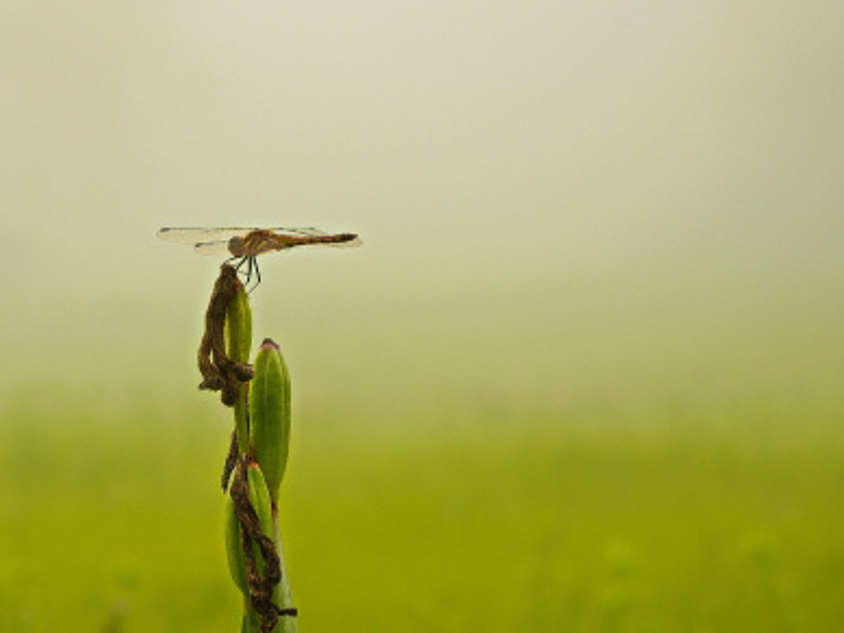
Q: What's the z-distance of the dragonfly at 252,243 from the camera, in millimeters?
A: About 313 millimetres.
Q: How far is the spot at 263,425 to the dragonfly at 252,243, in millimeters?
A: About 53 millimetres apart.
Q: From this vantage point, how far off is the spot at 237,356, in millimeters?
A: I'd estimate 279 millimetres.
